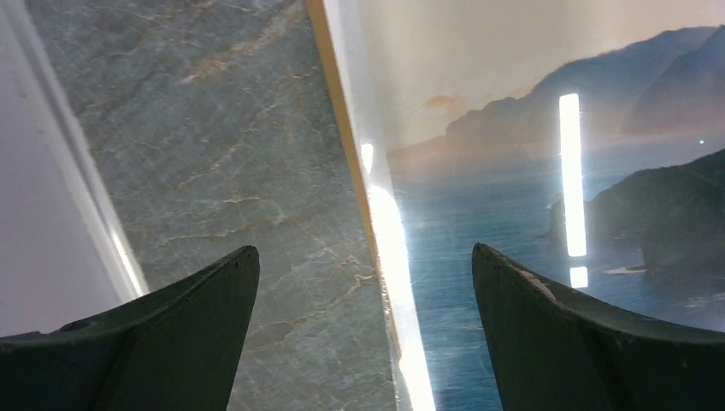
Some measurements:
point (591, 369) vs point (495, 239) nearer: point (591, 369)
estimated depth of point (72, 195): 30 centimeters
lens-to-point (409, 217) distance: 23 centimeters
